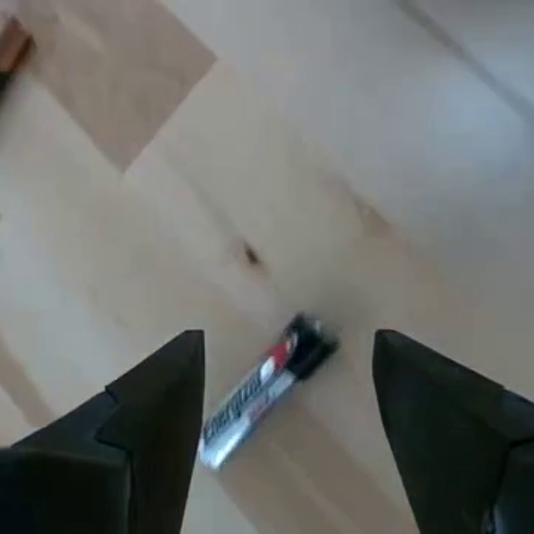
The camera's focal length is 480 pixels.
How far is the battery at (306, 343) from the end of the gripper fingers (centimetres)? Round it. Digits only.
2
